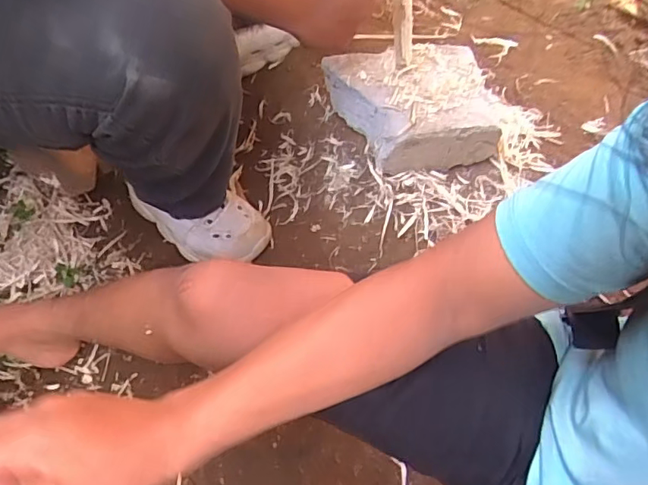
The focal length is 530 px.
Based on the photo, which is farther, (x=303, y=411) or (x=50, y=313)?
(x=50, y=313)

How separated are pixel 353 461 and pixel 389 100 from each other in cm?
46.6

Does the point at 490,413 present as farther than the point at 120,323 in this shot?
No

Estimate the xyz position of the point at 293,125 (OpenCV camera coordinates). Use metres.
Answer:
(-0.051, -0.196, 0.879)

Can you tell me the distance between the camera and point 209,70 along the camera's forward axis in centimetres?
45.1

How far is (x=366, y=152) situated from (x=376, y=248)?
5.53 inches

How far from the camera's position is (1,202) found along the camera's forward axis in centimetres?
91.3

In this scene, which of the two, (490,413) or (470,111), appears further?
(470,111)

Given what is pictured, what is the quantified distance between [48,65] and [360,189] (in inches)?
16.71

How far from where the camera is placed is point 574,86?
36.86 inches

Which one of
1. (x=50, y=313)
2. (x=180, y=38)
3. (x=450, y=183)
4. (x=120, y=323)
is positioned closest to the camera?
(x=180, y=38)

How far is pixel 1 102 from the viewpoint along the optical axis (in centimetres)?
49.4

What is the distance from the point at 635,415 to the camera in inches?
14.58

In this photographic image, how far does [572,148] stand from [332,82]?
374 mm

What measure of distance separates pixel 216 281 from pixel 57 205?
1.998 ft

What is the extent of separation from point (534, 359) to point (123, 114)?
1.322ft

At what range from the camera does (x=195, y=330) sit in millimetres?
424

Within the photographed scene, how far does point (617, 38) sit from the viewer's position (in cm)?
101.0

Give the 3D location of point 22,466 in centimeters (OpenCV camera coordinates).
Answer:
(-17.1, 12.7, 29.8)

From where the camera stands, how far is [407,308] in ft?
1.20

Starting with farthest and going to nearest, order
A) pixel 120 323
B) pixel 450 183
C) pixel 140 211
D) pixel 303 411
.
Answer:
pixel 140 211 > pixel 450 183 > pixel 120 323 > pixel 303 411

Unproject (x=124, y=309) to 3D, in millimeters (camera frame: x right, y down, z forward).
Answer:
(-205, 69, 538)

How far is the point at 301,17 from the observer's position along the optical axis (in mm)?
591
